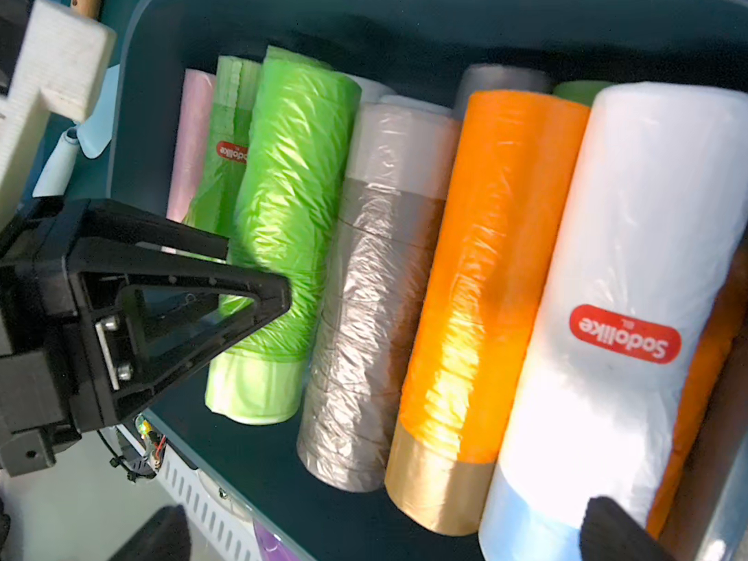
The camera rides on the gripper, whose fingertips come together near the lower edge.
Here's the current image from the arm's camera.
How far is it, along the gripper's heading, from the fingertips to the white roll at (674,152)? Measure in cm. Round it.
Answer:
6
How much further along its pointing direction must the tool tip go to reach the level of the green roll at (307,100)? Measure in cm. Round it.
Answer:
14
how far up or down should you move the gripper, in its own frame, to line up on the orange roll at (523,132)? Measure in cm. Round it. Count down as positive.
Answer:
-6
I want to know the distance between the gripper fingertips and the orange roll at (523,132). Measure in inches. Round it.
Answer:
5
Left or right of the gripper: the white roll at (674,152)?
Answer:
right
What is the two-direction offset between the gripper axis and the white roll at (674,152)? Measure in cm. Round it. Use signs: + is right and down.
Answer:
8, -6
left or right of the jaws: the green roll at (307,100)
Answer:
left
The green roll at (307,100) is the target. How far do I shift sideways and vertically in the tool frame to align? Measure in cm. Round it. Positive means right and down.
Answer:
-3, -6
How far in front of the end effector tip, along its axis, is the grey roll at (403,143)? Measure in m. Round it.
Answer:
0.11
